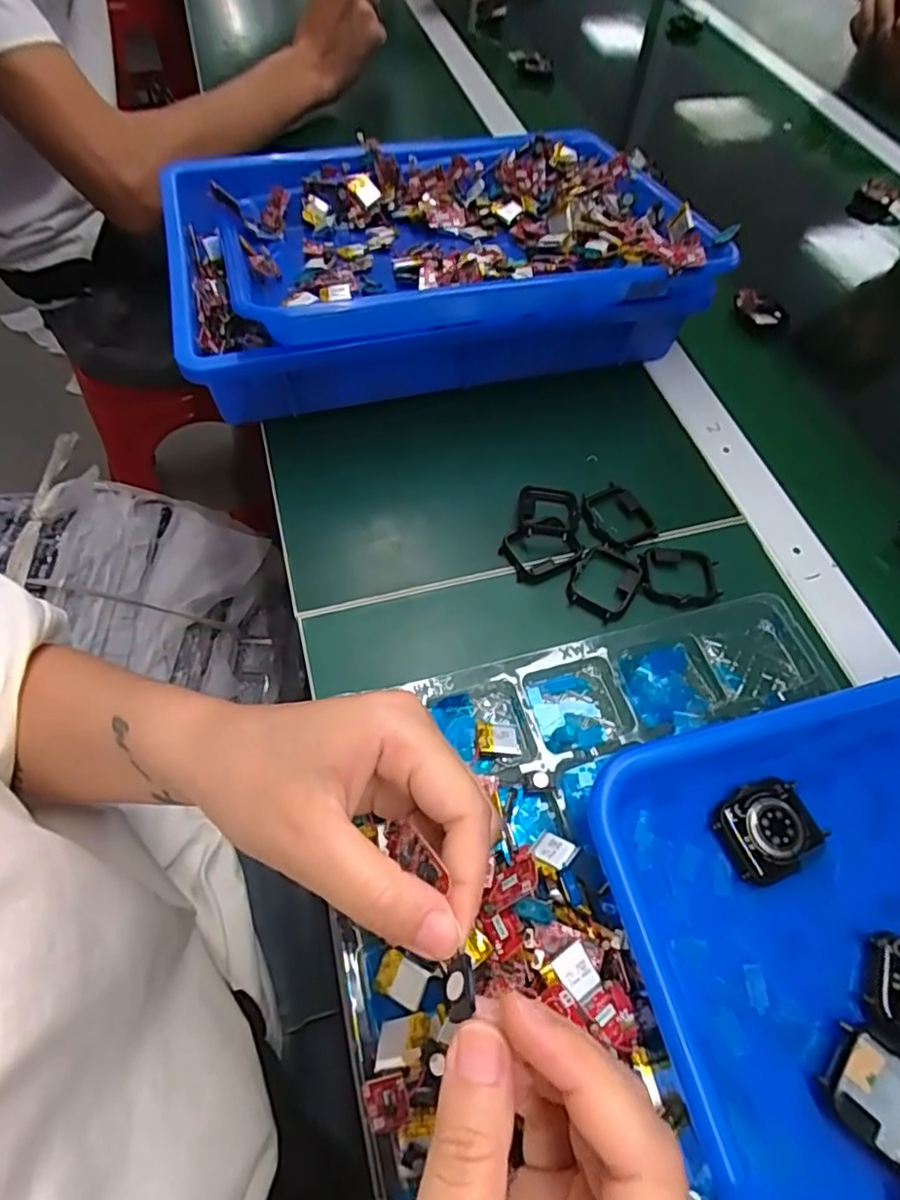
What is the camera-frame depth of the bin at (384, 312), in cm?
45.8
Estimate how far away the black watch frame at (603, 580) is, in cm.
35.5
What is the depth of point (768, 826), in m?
0.256
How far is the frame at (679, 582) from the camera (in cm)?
35.8
